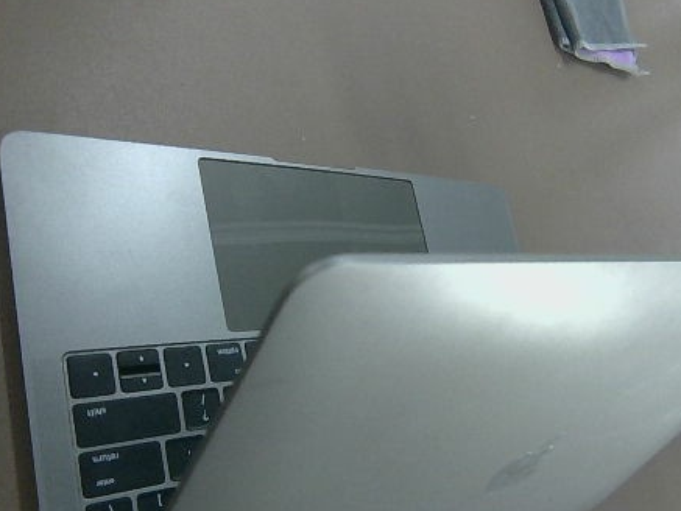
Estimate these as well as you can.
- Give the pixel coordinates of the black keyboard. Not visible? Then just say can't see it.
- 130,452
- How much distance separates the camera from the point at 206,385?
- 31.2 cm
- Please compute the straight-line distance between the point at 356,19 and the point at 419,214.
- 13.4 cm
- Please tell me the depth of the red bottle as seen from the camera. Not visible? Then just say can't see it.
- can't see it
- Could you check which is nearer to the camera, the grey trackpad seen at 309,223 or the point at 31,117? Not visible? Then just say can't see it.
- The point at 31,117
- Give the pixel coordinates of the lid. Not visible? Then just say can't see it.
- 505,426
